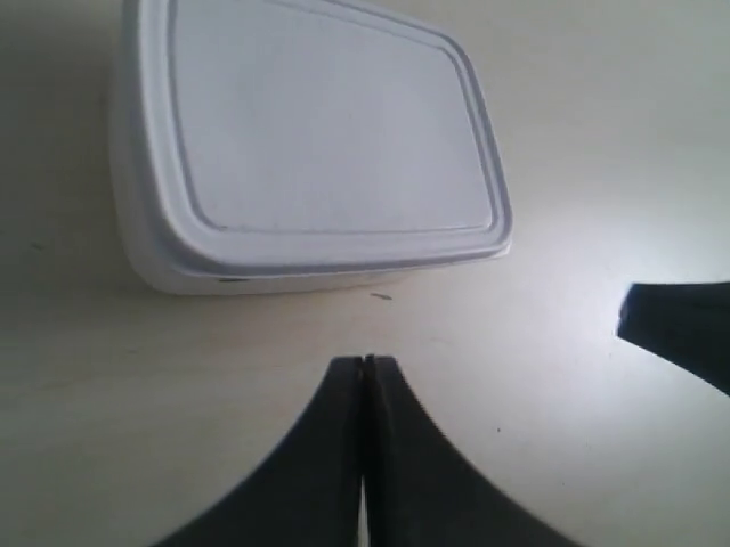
Depth reading at the spot at pixel x=261, y=349?
=> 26.1cm
Depth reading at the spot at pixel x=204, y=156?
=> 20.3cm
Depth reading at the spot at pixel x=629, y=259?
=> 45.6cm
Depth reading at the spot at pixel x=71, y=438?
=> 21.0cm
Depth reading at the spot at pixel x=473, y=489?
=> 7.1cm
Depth reading at the spot at pixel x=181, y=228?
=> 18.9cm
